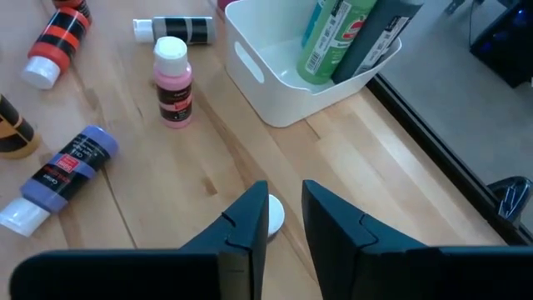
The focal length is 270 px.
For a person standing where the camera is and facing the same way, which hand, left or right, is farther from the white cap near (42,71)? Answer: Right
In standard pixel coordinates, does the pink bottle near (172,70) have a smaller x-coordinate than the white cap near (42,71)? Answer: No
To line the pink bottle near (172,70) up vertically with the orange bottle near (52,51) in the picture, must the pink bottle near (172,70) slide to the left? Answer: Yes
